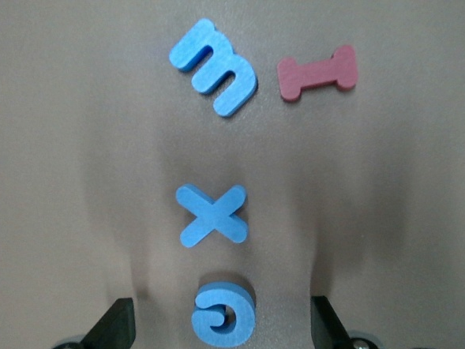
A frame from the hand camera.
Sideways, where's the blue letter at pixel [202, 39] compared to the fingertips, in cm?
Estimate: 0.7 cm left.
